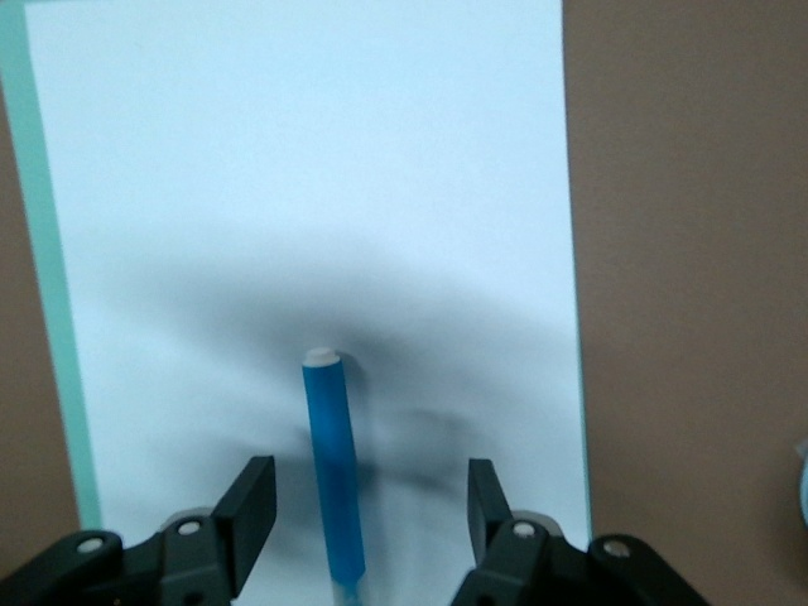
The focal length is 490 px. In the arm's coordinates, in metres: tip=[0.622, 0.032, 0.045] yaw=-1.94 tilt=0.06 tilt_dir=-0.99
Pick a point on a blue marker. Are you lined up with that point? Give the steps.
Blue marker: at (323, 378)
Where the gripper would land: (377, 436)
Error right in the picture ~ -0.021 m
Error up in the picture ~ 0.028 m
Picture right, in the arm's axes = (cos(yaw), sin(yaw)) = (cos(-1.94), sin(-1.94)) = (-0.361, -0.933)
Picture up, in the arm's axes = (-sin(yaw), cos(yaw)) = (0.933, -0.361)
Move = error right * picture right + error up * picture up = -0.021 * (-0.361, -0.933) + 0.028 * (0.933, -0.361) = (0.034, 0.009) m
Goal = tip + move = (0.622, 0.032) + (0.034, 0.009) = (0.656, 0.041) m
Length of the move = sqrt(0.034**2 + 0.009**2) = 0.035 m
Lined up (within 0.02 m)? 0.035 >= 0.02, so no
